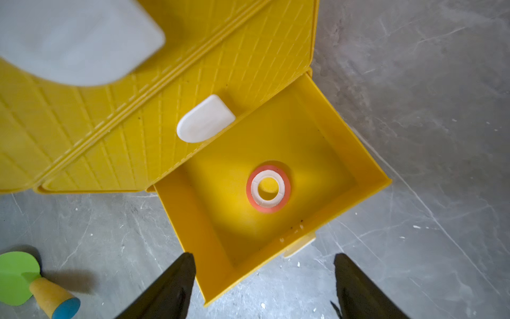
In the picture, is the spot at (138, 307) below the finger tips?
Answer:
yes
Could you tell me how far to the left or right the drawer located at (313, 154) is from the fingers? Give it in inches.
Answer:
2.4 inches right
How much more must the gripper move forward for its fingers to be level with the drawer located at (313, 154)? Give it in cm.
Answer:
roughly 13.2 centimeters
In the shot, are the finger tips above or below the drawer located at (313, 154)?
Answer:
below
